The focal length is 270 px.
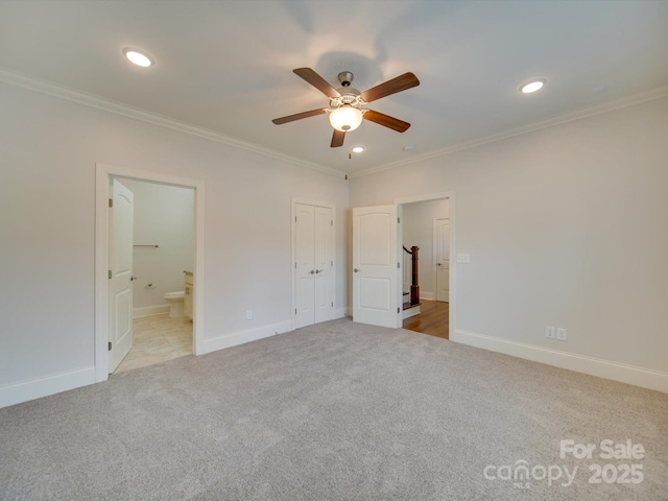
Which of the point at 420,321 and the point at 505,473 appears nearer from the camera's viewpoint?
the point at 505,473

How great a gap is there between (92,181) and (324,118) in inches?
93.9

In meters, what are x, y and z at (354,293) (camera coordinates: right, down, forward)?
(0.37, 0.78, 4.84)

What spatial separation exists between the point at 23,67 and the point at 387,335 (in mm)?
4664

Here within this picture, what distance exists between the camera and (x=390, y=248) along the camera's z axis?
4.42 metres

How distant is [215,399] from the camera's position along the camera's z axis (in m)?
2.30

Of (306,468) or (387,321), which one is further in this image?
(387,321)

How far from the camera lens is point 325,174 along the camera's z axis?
4.81m

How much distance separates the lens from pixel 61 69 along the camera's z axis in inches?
85.1

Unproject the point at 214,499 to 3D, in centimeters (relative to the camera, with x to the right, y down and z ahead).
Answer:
(-61, 128, 137)

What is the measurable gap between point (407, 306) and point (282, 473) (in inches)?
160

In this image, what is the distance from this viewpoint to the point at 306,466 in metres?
1.58

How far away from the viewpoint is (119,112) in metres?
2.71

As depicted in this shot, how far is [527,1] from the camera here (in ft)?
5.18

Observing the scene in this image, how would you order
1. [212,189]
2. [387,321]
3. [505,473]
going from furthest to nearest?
1. [387,321]
2. [212,189]
3. [505,473]

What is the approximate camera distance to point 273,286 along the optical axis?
13.2 ft

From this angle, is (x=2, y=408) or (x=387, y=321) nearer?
(x=2, y=408)

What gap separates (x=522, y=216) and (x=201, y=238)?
153 inches

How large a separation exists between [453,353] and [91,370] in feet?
12.7

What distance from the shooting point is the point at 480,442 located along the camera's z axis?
1.78m

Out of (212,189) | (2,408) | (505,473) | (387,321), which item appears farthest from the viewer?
(387,321)

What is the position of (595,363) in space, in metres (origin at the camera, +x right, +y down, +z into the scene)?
(2.69, 1.16, 2.75)

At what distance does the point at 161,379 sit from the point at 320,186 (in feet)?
11.5
